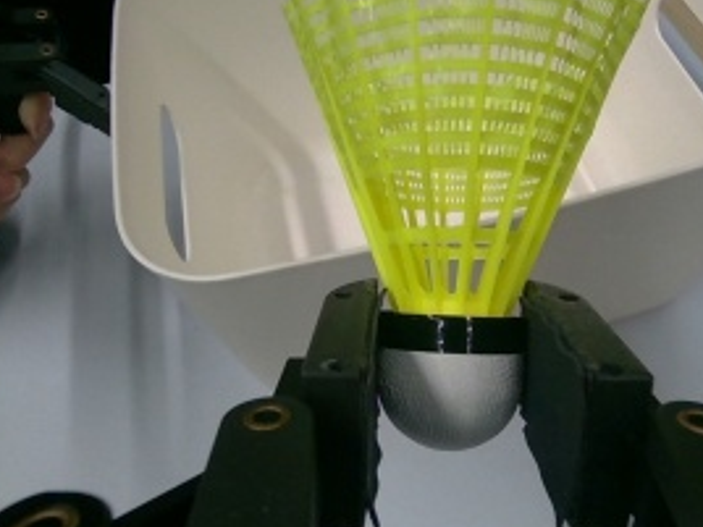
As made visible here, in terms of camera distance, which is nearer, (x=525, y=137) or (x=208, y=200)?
(x=525, y=137)

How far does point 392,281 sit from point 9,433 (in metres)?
0.307

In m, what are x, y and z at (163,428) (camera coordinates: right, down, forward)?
(-0.099, 0.088, 0.308)

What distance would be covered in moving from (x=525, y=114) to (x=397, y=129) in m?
0.019

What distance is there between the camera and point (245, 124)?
1.129 feet

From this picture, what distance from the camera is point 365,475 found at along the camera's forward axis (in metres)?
0.073

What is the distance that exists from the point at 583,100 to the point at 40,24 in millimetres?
267

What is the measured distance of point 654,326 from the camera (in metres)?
0.299

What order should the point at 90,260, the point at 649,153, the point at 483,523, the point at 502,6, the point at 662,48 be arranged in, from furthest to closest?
the point at 90,260
the point at 649,153
the point at 662,48
the point at 483,523
the point at 502,6

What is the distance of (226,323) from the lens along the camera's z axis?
206 millimetres

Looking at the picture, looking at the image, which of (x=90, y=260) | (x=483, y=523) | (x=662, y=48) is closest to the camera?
(x=483, y=523)

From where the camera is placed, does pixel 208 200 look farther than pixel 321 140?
No

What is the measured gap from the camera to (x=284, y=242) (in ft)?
1.155

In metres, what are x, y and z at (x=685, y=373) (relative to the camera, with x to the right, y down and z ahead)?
(0.175, 0.058, 0.284)

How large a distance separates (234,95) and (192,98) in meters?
0.033

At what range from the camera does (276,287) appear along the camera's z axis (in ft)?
0.598

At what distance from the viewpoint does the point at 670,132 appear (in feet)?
0.953

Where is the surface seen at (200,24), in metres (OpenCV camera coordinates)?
(-0.074, -0.119, 0.293)

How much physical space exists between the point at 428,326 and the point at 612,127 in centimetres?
30.3

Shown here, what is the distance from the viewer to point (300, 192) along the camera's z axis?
36.8cm

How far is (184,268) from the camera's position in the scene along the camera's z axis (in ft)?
0.769

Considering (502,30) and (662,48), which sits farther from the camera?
(662,48)
